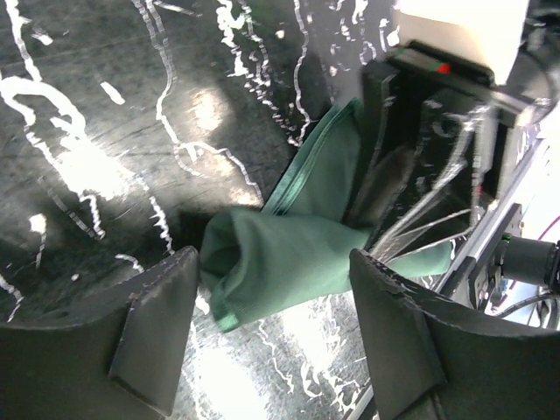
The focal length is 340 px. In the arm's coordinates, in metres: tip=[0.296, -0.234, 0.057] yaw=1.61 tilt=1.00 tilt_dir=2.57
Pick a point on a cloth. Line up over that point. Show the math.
Cloth: at (273, 258)
Where the gripper would land: (246, 249)
Gap right in the image ≈ 0.011 m
Gap up in the image ≈ -0.005 m
Image right, in the arm's axes = (cos(yaw), sin(yaw)) = (cos(1.61), sin(1.61)) = (-0.039, 0.999)
Image up, in the arm's axes = (-sin(yaw), cos(yaw)) = (-0.999, -0.039)
Move = gap right × image right + gap up × image up = 0.011 × (-0.039, 0.999) + (-0.005) × (-0.999, -0.039) = (0.005, 0.011) m
Target = tip + move = (0.296, -0.234) + (0.005, 0.011) = (0.301, -0.223) m
Distance to move = √(0.005² + 0.011²) = 0.012 m
Lined up before the move (within 0.02 m)? 0.012 < 0.02, so yes
